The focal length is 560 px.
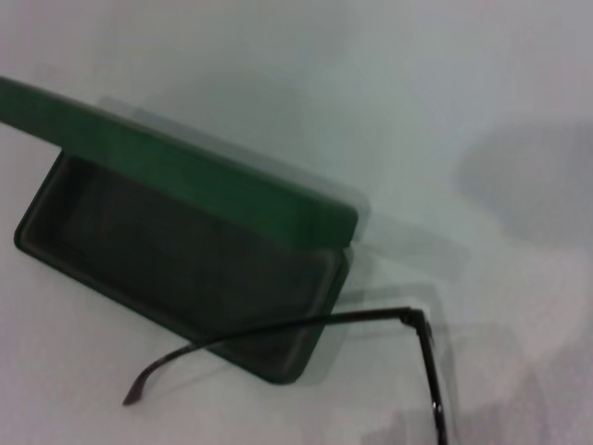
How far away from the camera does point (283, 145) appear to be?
0.290 meters

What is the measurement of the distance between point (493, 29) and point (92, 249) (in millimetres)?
233

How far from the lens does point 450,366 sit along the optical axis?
241 millimetres

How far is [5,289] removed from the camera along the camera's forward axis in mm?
307

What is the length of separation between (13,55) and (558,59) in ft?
1.029

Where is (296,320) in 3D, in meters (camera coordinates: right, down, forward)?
(-0.003, 0.044, 0.254)

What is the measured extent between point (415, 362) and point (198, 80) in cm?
19.0

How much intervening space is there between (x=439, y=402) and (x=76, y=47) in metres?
0.286

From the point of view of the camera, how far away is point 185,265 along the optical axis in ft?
0.909

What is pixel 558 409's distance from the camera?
229 millimetres

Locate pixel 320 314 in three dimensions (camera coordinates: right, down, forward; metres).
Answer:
(0.008, 0.041, 0.255)

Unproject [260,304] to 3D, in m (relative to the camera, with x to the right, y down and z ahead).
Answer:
(-0.020, 0.038, 0.261)

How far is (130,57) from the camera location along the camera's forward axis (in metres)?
0.330

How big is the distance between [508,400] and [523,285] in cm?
4.9

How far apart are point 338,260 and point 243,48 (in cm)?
13.6

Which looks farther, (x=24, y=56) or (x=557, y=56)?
(x=24, y=56)

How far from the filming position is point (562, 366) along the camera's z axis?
0.232 metres

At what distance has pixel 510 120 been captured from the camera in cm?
26.5

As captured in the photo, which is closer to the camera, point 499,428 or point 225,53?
point 499,428

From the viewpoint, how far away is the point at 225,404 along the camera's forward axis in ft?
0.849

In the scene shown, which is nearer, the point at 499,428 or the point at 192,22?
the point at 499,428
